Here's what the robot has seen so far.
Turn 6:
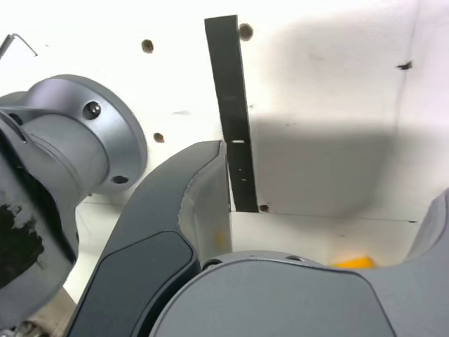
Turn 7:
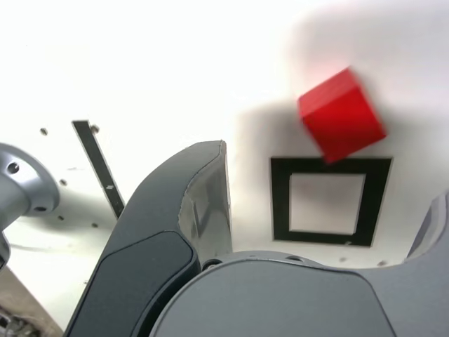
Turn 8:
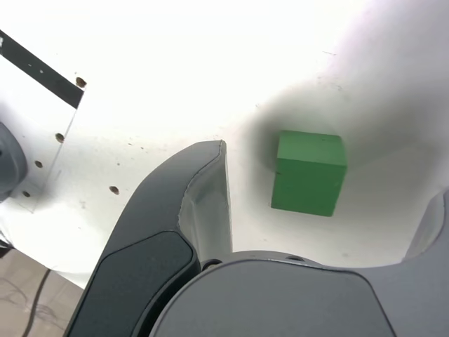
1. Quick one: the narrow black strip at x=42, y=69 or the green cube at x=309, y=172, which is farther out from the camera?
the narrow black strip
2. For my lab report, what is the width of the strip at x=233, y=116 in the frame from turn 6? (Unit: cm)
1.9 cm
